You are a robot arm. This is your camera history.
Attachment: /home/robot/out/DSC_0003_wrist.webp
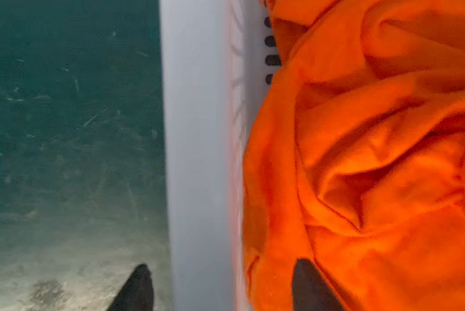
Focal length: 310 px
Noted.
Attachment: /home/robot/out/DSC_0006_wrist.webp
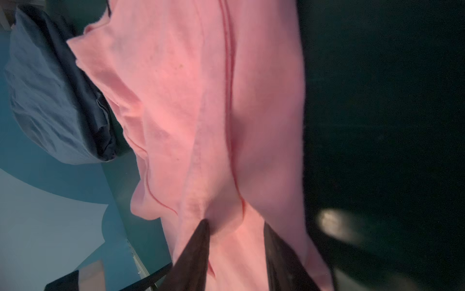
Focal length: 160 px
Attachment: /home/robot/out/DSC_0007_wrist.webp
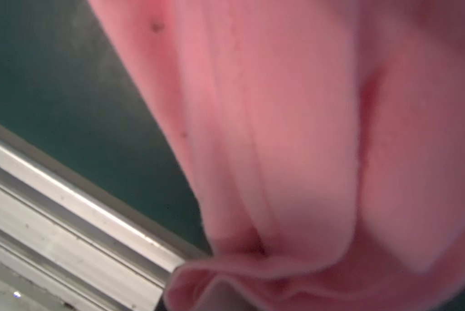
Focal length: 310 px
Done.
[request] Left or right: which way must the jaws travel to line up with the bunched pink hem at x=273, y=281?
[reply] right
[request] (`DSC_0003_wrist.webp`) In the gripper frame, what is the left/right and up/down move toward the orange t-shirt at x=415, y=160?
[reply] right 0.087 m / up 0.012 m
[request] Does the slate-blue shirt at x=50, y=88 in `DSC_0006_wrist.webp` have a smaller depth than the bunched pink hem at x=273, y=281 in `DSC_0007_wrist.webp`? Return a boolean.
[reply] false
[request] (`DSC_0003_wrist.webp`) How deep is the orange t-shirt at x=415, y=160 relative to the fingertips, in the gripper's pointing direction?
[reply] 0.045 m
